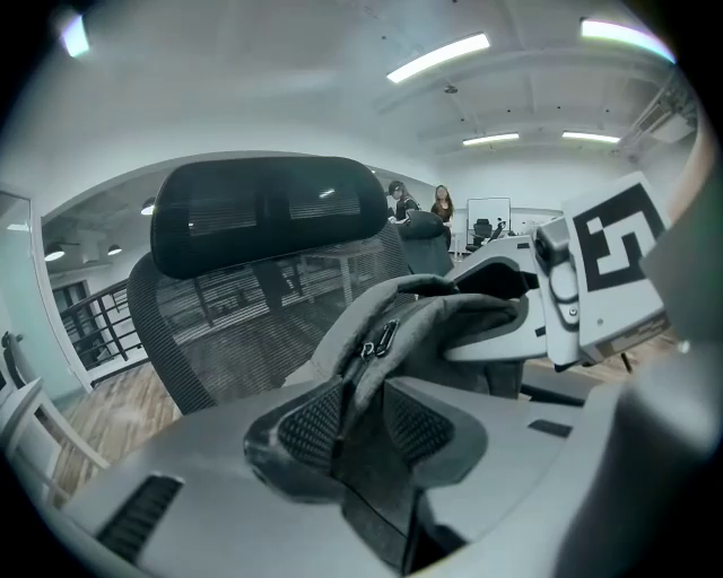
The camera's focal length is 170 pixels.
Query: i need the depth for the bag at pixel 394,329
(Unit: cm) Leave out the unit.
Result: 11.9
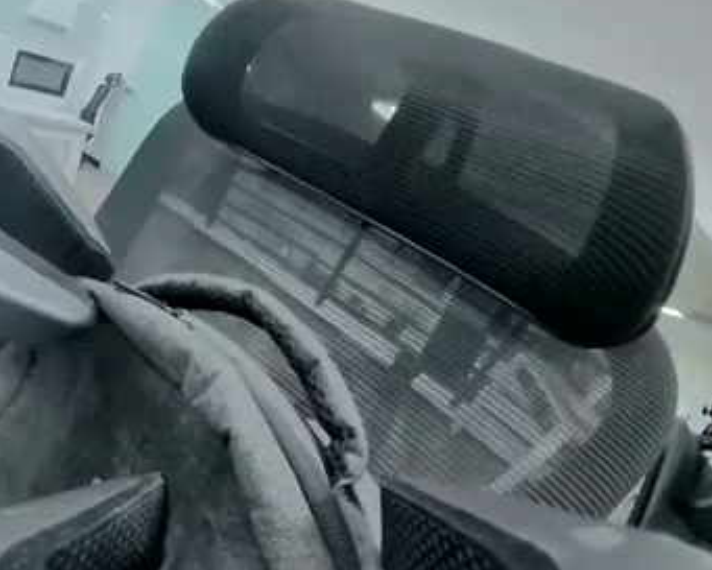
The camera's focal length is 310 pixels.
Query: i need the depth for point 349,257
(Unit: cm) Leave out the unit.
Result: 22.3
